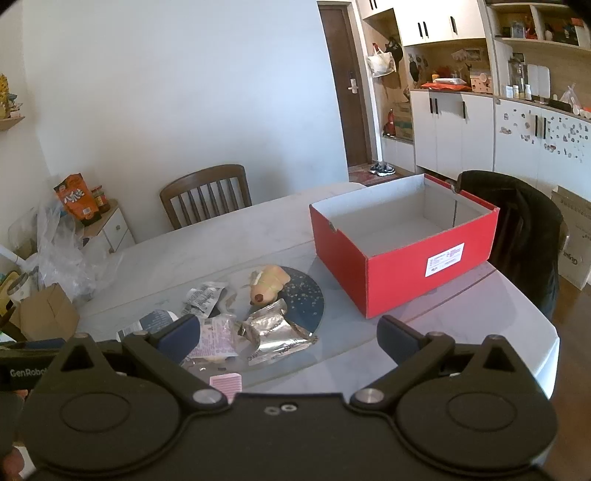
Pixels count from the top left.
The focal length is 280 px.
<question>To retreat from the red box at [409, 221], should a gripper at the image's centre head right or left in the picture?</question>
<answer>left</answer>
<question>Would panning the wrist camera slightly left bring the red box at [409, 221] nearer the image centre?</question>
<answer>no</answer>
